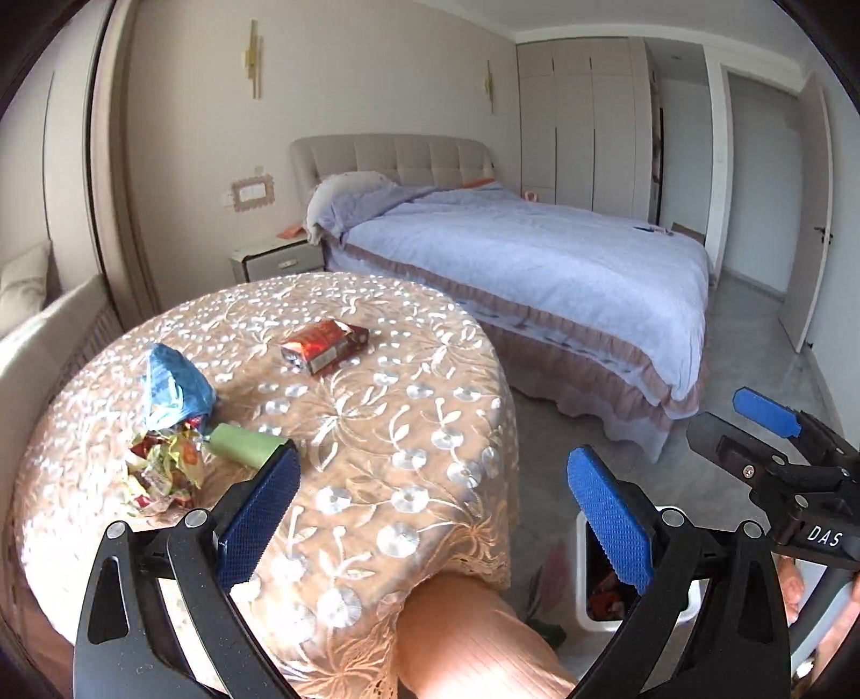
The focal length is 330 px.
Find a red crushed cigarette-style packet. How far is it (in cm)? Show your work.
Location: (325, 344)
Edges: (289, 363), (354, 325)
Size in the image = √((354 - 289)² + (363 - 325)²) = 75 px
Physical size ≈ 8.3 cm
Distance from the camera = focal length · physical size / size in the image = 330 · 8.3 / 75 = 36.5 cm
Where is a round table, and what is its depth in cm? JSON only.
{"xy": [375, 430], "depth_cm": 26.4}
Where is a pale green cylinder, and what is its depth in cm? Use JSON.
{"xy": [245, 446], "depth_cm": 21.7}
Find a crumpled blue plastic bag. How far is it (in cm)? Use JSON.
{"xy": [175, 385], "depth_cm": 23.0}
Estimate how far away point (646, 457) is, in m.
0.822
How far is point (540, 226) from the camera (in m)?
1.303
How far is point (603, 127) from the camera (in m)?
2.300
